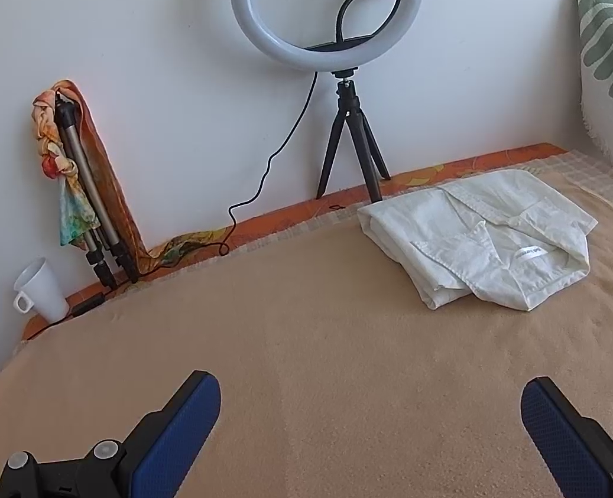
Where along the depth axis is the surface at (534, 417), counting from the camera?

83 millimetres

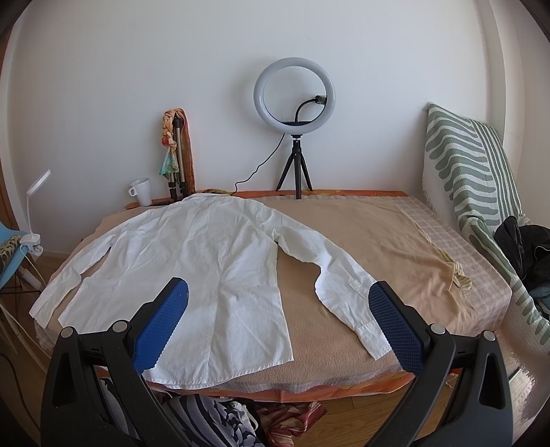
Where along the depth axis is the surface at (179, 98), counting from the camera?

617 millimetres

